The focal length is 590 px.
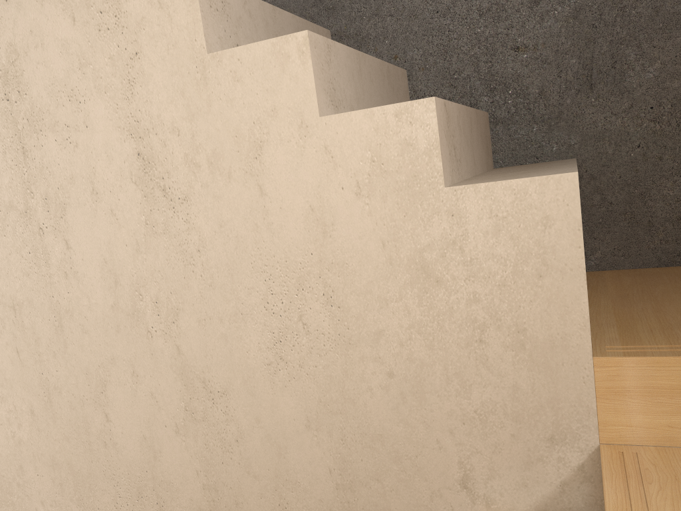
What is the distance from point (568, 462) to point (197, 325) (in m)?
0.90

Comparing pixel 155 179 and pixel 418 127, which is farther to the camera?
pixel 155 179

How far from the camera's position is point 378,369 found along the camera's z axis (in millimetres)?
1317

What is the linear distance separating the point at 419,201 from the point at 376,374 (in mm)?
400

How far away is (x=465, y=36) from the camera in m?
1.88

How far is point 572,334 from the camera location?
115cm

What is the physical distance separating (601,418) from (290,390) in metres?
0.68

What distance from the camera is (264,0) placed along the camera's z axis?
2101 mm

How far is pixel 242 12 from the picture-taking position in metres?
1.49

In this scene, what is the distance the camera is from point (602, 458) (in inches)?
43.9

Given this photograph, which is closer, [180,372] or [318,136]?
[318,136]

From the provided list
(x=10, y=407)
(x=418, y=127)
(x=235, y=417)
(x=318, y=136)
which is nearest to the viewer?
(x=418, y=127)

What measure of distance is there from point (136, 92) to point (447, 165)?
76cm

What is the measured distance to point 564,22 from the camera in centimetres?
177

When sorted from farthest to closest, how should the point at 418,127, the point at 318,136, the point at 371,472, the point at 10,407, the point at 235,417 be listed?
the point at 10,407, the point at 235,417, the point at 371,472, the point at 318,136, the point at 418,127

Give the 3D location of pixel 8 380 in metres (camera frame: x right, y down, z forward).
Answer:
(-1.00, 0.38, 1.77)

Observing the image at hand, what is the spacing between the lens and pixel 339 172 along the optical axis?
1265mm

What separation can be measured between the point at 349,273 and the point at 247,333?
0.31 metres

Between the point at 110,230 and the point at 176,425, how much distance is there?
0.54 meters

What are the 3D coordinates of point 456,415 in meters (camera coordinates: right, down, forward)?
(0.25, 0.34, 1.27)

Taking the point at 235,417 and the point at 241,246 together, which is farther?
the point at 235,417

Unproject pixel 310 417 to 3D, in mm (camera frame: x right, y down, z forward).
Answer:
(-72, 386, 1405)

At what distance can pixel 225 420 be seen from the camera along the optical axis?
1499mm
